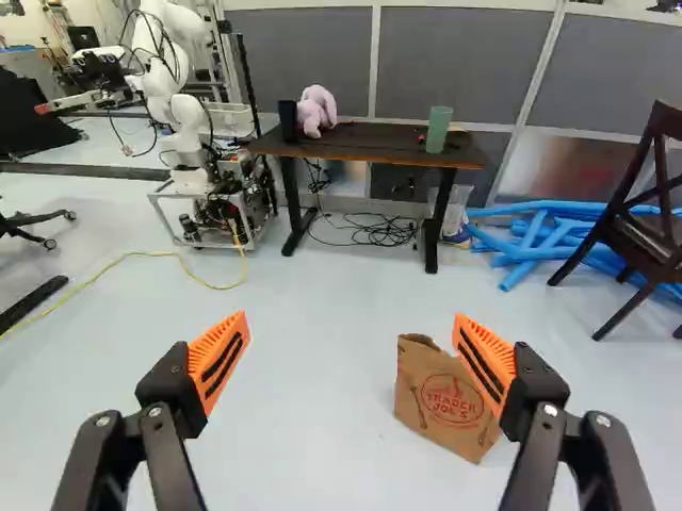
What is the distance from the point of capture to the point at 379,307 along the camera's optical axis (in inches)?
50.12

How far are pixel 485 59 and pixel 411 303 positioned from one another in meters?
1.297

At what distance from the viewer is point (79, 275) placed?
143.6cm

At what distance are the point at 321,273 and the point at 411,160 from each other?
2.467 feet

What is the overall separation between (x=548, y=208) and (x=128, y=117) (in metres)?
6.139

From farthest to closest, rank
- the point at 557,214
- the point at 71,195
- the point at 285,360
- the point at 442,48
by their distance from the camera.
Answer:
the point at 71,195
the point at 557,214
the point at 442,48
the point at 285,360

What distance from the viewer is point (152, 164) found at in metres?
2.726

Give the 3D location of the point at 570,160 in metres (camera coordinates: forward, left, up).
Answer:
(1.477, -1.300, 0.629)

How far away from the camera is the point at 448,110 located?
1.041 m

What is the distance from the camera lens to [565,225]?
1.493 m

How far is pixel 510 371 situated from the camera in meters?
0.123

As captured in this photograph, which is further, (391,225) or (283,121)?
(391,225)

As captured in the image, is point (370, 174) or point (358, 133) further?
point (370, 174)

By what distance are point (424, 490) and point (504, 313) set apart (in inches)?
33.37

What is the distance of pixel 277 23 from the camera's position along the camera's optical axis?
1326mm

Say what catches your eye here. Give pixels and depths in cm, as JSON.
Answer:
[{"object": "brown paper bag", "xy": [428, 396], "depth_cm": 78.6}, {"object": "floor", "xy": [309, 351], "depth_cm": 109.1}, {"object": "green cup", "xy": [439, 130], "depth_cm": 103.8}, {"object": "counter", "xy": [374, 141], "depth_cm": 126.2}, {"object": "pink plush toy", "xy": [318, 112], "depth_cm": 124.7}]

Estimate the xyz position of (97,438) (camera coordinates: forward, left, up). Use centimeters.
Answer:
(9.2, 9.6, -6.5)

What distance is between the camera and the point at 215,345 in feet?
0.458
